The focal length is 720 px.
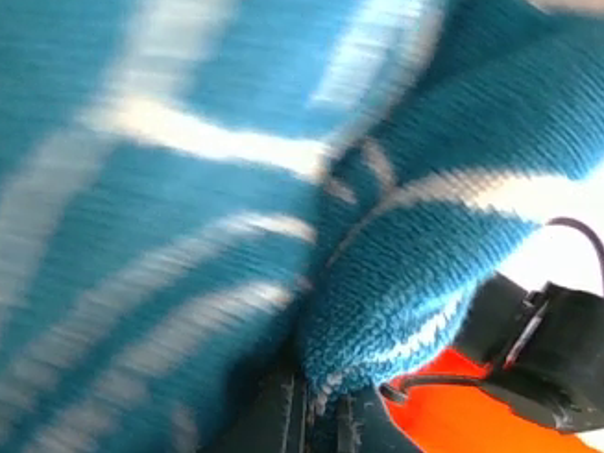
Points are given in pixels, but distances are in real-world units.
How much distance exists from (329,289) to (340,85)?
0.111 feet

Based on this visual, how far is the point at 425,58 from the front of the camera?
0.457 ft

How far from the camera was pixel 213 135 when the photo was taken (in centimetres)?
10.5

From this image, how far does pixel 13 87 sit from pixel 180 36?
0.89 inches

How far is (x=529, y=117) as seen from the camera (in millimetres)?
128

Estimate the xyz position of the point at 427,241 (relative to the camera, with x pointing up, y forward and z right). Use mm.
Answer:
(-3, 124, 22)

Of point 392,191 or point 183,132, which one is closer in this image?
point 183,132

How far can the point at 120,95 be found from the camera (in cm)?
9.4

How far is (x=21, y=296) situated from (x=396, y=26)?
0.241 feet

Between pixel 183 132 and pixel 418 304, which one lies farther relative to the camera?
pixel 418 304

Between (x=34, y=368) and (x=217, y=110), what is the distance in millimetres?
45

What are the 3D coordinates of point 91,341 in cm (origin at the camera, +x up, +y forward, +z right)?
(-1.7, 10.4, -3.0)

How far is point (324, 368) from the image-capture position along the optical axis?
0.391 ft

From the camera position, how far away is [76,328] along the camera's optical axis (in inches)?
4.02

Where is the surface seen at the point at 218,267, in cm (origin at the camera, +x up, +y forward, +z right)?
(-0.6, 11.0, -1.2)

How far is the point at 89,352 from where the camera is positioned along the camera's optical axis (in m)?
0.10

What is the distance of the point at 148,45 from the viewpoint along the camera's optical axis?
0.10 metres

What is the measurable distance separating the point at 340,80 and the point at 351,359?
1.82 inches

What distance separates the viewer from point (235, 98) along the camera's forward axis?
10.6cm

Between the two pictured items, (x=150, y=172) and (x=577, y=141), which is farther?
(x=577, y=141)

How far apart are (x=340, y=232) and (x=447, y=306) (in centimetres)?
2.4
